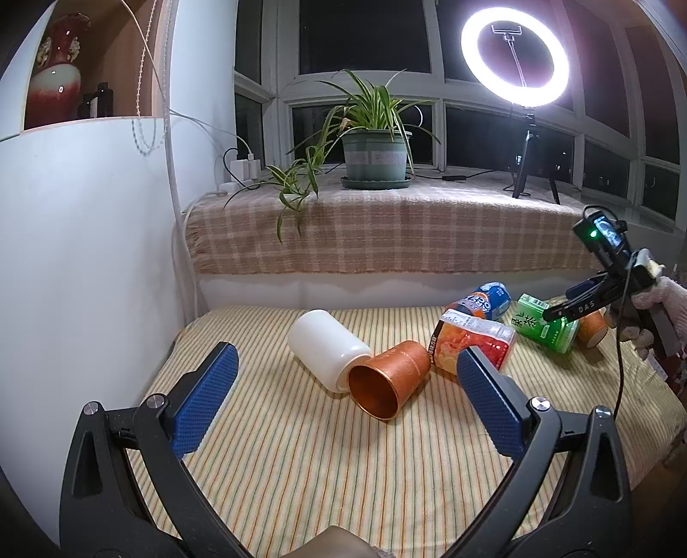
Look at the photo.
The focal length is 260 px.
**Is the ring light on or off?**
The ring light is on.

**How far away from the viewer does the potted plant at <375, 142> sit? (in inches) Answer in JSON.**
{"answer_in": 17.6}

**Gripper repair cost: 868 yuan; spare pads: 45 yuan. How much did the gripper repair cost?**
The gripper repair cost 868 yuan.

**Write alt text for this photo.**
A gripper with blue pads reaches over a striped cloth scattered with cans, a white container and a copper-coloured cup, below a window ledge with a plant and a ring light.

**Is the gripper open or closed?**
The gripper is open.

